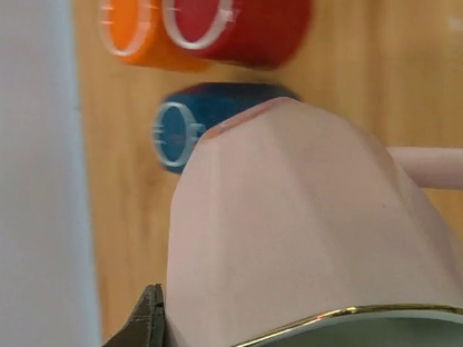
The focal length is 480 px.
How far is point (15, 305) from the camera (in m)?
0.668
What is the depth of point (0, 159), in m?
0.635
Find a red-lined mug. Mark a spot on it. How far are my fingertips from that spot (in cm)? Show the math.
Where the fingertips would meet: at (186, 300), depth ≈ 14.9 cm
Red-lined mug: at (236, 13), depth ≈ 33.2 cm
Forward = object depth - fingertip depth = 33.2 - 14.9 = 18.3 cm
Right of the fingertips ≈ 3.3 cm
Down from the fingertips ≈ -17.7 cm
Total distance = √(forward² + right² + down²) = √(18.3² + 3.3² + (-17.7)²) = 25.7 cm
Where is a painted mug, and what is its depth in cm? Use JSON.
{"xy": [200, 105], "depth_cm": 33.7}
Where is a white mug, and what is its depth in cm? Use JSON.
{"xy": [325, 271], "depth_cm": 8.7}
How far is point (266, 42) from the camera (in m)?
0.365
